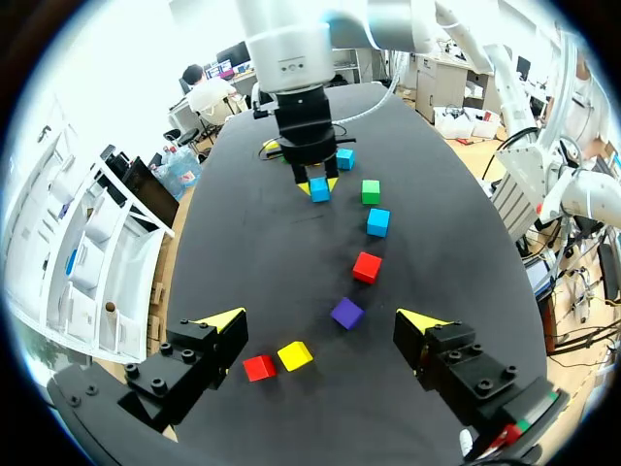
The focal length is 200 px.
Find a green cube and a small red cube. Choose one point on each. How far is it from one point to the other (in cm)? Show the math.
Green cube: pixel (370, 184), depth ≈ 33.3 cm
Small red cube: pixel (367, 264), depth ≈ 26.4 cm
Gap in the image plane ≈ 12.7 cm
Depth gap = 33.3 - 26.4 = 6.9 cm
Total distance = √(gap in the image plane² + depth gap²) = √(12.7² + 6.9²) = 14.5 cm
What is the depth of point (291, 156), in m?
0.23
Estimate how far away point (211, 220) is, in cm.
40.5
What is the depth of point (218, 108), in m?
1.59
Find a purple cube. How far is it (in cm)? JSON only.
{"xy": [345, 313], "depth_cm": 23.6}
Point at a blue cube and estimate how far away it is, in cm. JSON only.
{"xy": [378, 220], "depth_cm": 29.6}
